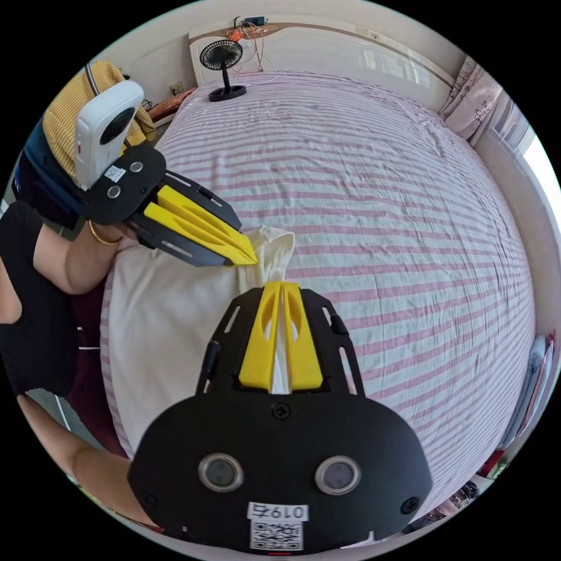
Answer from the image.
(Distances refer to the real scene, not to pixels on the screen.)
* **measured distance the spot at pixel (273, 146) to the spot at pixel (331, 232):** 31 centimetres
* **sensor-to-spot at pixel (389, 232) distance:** 30 centimetres
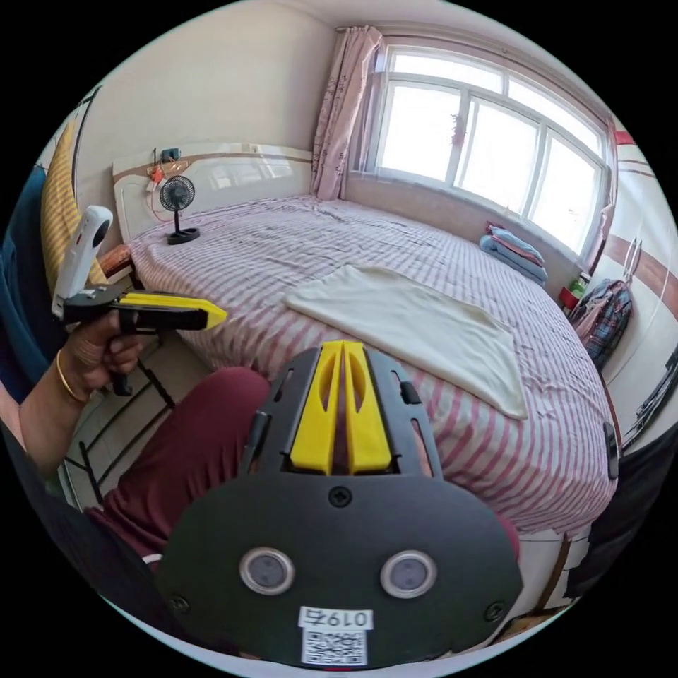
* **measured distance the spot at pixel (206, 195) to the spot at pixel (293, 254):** 144 centimetres
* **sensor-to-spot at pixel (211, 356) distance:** 58 centimetres
